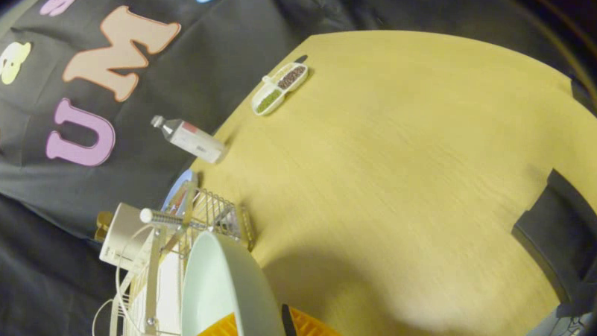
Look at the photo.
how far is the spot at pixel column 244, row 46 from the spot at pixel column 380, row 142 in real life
They're about 65.1 cm apart.
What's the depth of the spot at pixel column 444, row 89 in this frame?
I'd estimate 22.1 cm.
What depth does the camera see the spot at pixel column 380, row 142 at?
Around 24.1 cm.
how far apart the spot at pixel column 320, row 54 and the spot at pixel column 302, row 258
Roughly 48.0 cm in a straight line.
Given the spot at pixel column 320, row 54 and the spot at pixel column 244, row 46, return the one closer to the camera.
The spot at pixel column 320, row 54.
